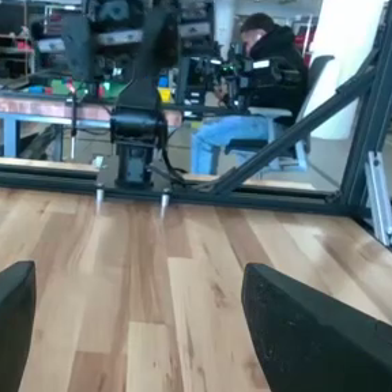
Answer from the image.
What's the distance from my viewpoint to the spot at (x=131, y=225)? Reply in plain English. 617 mm from the camera.
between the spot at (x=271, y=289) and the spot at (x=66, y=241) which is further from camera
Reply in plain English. My answer is the spot at (x=66, y=241).
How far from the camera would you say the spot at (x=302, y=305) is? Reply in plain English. About 87 mm.
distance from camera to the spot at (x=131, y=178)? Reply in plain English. Roughly 716 mm.
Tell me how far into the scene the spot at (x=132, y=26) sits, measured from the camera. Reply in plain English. It's 459 mm away.
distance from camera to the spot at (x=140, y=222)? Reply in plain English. I'd estimate 633 mm.
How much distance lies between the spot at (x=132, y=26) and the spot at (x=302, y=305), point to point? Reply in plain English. Just about 430 mm.
